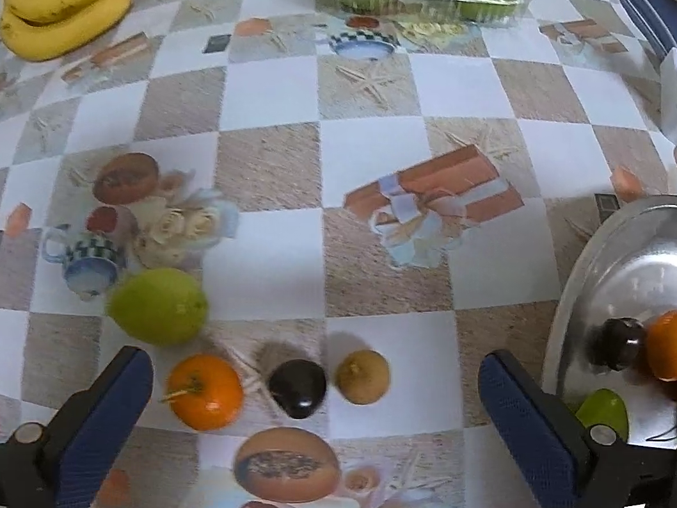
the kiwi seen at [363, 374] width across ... 24 millimeters
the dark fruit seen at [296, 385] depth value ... 162 millimeters
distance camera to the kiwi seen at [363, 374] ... 161 millimeters
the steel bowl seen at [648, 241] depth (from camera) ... 173 millimeters
